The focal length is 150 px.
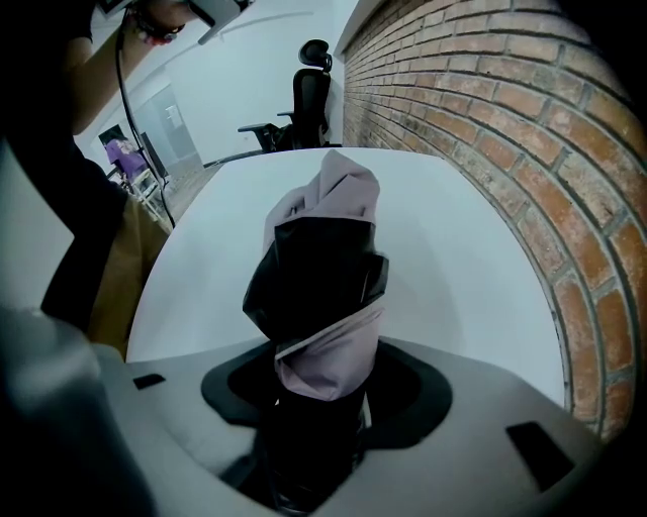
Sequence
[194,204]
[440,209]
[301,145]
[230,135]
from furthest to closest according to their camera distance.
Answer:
[230,135] > [301,145] > [194,204] > [440,209]

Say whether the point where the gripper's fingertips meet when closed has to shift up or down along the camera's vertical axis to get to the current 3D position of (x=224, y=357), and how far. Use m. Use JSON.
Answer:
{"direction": "down", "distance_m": 0.038}

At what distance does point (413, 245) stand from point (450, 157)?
0.384m

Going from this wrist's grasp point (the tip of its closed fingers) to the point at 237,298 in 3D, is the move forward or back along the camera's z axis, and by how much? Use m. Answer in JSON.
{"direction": "forward", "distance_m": 0.026}

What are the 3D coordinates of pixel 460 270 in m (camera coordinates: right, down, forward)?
(0.153, 0.014, 0.139)

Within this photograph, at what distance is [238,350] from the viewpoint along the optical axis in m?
0.107

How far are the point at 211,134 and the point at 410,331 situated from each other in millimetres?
3128

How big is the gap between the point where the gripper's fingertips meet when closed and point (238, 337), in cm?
6.9

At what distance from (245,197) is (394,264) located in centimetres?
24.4

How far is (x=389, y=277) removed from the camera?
0.455 ft

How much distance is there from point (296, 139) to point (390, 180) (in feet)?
2.935

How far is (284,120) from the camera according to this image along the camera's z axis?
1.678 m

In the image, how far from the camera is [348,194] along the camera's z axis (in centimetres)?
7.0

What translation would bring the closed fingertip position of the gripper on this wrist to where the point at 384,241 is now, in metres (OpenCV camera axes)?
(0.074, -0.071, 0.057)

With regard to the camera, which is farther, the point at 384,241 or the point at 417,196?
the point at 417,196

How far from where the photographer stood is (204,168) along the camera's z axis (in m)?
2.107

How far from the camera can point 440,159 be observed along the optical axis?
0.322 meters

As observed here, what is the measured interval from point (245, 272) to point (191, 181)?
3013mm

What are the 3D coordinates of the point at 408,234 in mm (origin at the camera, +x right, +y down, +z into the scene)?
(101, -28, 169)

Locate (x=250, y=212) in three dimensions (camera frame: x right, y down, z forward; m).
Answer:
(-0.108, -0.066, 0.204)

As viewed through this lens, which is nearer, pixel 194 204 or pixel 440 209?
pixel 440 209

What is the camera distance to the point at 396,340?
10.7 centimetres

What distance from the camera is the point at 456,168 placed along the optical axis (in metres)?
0.291

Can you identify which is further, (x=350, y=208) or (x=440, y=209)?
(x=440, y=209)

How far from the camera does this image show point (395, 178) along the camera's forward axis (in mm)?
245

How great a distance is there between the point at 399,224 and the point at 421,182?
146mm

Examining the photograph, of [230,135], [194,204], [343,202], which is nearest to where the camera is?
[343,202]
